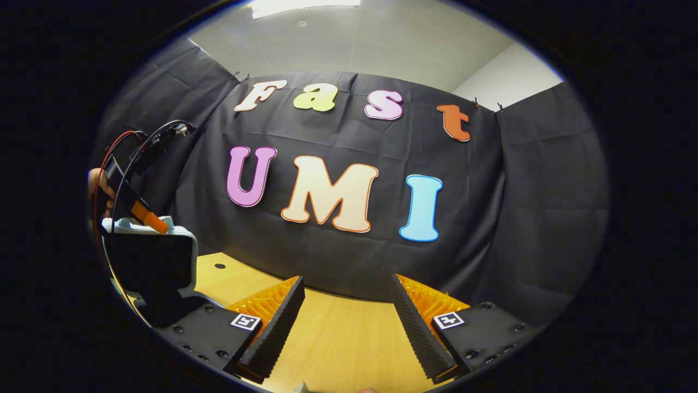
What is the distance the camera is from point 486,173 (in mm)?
676

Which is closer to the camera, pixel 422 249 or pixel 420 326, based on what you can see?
pixel 420 326

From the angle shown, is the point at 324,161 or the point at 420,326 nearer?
the point at 420,326

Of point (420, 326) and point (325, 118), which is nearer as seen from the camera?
point (420, 326)

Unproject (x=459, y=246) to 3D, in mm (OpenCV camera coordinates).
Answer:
(500, 234, 657)

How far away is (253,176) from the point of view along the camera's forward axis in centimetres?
67.0

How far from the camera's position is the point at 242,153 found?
675 mm

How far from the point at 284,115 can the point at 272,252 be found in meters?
0.731

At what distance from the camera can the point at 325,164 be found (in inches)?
27.54

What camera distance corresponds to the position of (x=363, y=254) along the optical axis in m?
0.656

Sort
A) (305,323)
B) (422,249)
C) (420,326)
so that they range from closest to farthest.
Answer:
(420,326)
(305,323)
(422,249)

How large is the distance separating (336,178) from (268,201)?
0.992 feet

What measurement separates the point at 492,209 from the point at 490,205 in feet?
0.089

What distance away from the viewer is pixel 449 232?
653 mm

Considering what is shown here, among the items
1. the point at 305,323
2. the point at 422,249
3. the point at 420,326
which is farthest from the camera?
the point at 422,249

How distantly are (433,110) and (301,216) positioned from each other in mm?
889

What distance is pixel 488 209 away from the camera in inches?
26.34

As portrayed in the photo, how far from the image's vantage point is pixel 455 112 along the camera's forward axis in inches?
28.90

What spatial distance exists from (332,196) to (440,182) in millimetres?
471

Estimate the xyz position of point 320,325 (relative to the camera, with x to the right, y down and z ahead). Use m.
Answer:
(-0.091, 0.455, 0.422)

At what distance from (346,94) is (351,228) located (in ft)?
2.486

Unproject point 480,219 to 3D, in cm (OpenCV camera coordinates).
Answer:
(63.5, 10.0, 66.8)

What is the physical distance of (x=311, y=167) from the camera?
68.6 centimetres
